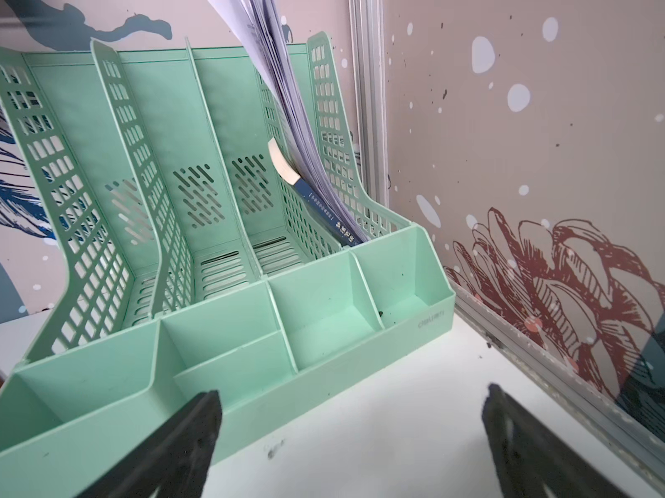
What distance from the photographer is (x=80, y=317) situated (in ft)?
0.928

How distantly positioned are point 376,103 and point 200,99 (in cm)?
27.0

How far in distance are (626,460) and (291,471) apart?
227mm

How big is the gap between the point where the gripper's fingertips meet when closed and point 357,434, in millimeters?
147

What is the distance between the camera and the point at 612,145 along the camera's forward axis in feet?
0.691

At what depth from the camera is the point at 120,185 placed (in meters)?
0.391

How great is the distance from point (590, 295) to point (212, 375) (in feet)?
1.120

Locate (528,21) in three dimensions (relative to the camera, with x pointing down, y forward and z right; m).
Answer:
(-0.193, 0.242, 0.178)

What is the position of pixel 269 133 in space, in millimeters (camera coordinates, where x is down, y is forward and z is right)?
(-167, 436, -96)

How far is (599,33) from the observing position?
0.654 feet

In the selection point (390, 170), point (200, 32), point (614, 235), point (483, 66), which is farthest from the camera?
point (390, 170)

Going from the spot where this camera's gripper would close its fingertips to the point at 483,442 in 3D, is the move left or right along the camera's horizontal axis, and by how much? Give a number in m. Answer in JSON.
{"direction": "right", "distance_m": 0.105}

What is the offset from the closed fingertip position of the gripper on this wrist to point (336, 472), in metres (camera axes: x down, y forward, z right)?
(0.096, 0.101, -0.002)

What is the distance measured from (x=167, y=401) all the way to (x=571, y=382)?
334 mm

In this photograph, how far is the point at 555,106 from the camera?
0.239 meters

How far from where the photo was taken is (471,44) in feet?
0.984

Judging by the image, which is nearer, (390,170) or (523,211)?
(523,211)

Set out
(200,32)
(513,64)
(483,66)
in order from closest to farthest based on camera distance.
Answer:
(513,64) → (483,66) → (200,32)

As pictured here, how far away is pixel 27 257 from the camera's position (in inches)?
17.24

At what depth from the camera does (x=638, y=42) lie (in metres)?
0.182

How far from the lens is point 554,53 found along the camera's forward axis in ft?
0.752

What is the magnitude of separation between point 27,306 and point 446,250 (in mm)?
632

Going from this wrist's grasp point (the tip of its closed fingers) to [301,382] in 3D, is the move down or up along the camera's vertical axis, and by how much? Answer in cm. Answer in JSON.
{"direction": "down", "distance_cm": 4.9}

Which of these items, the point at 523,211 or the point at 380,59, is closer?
the point at 523,211

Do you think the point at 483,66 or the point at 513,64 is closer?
the point at 513,64

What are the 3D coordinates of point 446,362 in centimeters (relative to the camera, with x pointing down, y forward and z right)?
(9.9, 25.8, 10.8)

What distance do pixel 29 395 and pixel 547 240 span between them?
44.1cm
